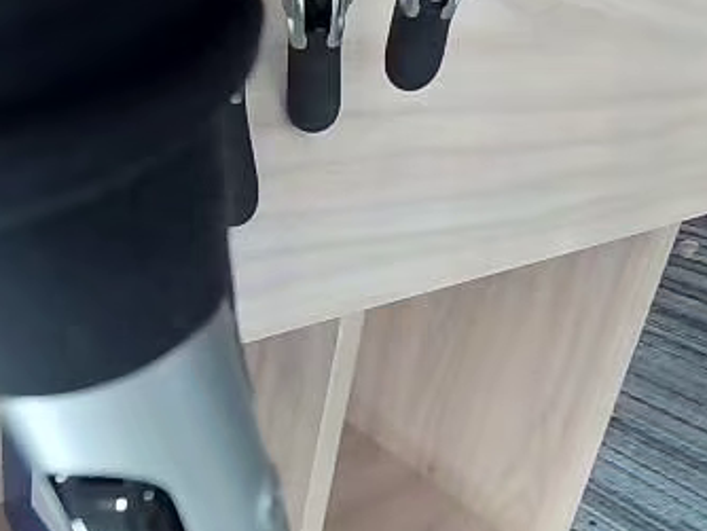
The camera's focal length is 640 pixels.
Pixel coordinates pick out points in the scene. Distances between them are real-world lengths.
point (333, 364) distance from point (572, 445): 45.3 centimeters
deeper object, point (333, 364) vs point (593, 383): Point (593, 383)
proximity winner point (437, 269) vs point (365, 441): Point (437, 269)
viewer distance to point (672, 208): 38.9 centimeters
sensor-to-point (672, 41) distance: 33.3 centimeters
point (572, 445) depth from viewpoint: 68.7 centimeters
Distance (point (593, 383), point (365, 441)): 28.1 centimeters
